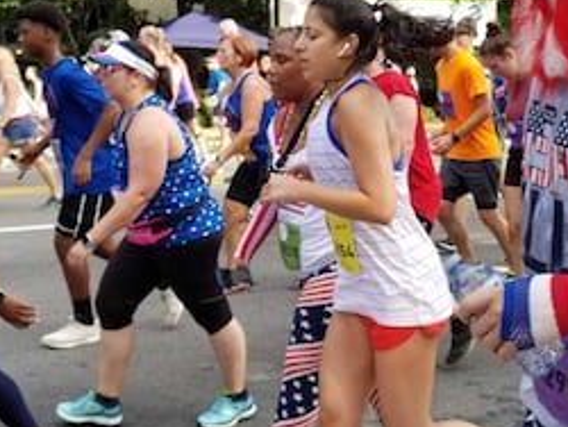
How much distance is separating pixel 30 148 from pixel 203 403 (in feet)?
8.30

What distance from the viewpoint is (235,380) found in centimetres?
524

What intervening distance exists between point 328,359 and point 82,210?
3302 mm

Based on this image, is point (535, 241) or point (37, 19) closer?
point (535, 241)

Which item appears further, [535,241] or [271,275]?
[271,275]

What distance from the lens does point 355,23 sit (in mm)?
3477

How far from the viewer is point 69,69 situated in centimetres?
658

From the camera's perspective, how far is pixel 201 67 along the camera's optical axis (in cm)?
2770

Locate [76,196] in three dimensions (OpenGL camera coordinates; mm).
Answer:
(-1102, 90, -6482)

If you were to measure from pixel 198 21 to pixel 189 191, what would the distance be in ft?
64.5

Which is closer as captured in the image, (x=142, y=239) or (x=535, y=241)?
(x=535, y=241)

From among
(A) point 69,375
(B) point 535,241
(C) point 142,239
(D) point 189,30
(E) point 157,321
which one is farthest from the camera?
(D) point 189,30

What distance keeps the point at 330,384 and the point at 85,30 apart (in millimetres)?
27753

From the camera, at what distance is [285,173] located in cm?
365

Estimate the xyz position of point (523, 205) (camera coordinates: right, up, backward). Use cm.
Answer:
(43, 1, -212)

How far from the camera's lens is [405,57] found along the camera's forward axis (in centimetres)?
387

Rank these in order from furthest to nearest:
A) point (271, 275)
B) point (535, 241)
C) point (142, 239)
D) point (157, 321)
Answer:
1. point (271, 275)
2. point (157, 321)
3. point (142, 239)
4. point (535, 241)

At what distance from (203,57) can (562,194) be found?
26.1 m

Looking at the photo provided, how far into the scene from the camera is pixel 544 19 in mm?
1838

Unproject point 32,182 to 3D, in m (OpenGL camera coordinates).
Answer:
(-3.00, 0.37, -14.67)

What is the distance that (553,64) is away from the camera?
5.95ft

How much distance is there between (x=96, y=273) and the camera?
358 inches

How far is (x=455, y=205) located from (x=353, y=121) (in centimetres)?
467
